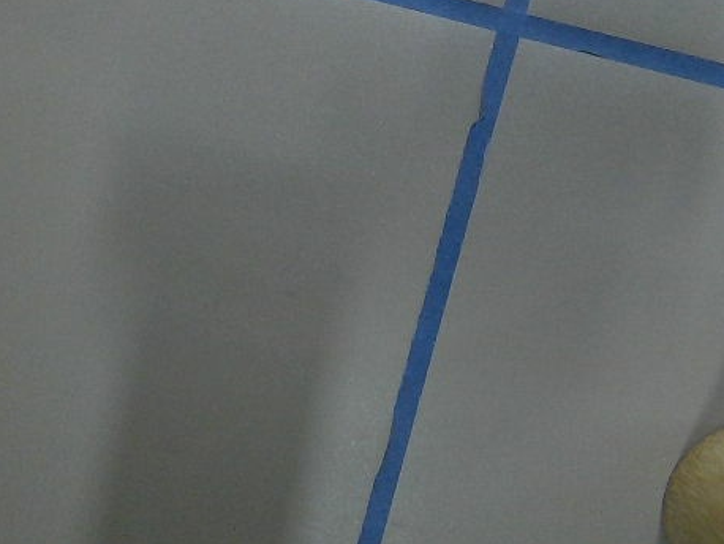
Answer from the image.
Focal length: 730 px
Taking depth into account, what's the distance between the spot at column 57, row 56 and the spot at column 305, row 49 (millimetres)?
Answer:
111 millimetres
Distance of the spot at column 64, row 532 from the lens (millimetres)?
Answer:
344 millimetres
distance from camera to the spot at column 57, row 56 (millimetres)?
Answer:
324 millimetres
Could you tell me how far apart the spot at column 592, row 404 and the spot at column 64, row 532 really are (millimetres)?
Answer:
246 millimetres
What's the camera's distance to the spot at column 304, row 513 (millimetres)?
Answer:
336 millimetres
